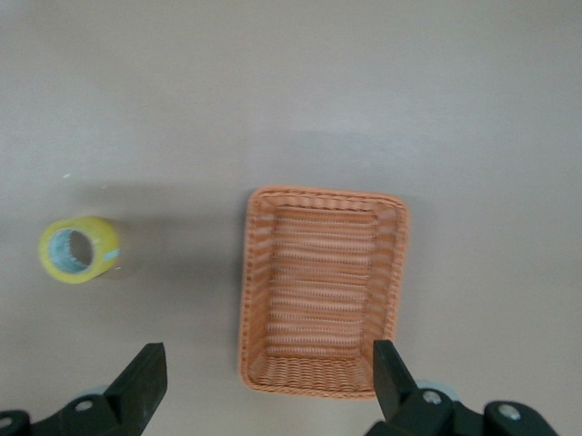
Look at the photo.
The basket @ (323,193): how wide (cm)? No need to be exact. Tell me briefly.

The span of the basket @ (323,193) from edge to edge is 25 centimetres.

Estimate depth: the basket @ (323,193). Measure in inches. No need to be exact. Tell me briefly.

The basket @ (323,193) lies at roughly 21 inches from the camera.

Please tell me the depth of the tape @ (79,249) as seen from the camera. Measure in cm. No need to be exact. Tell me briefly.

The estimated depth of the tape @ (79,249) from the camera is 62 centimetres.

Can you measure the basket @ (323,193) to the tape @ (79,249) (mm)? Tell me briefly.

Going straight from the basket @ (323,193) to the tape @ (79,249) covers 439 millimetres.

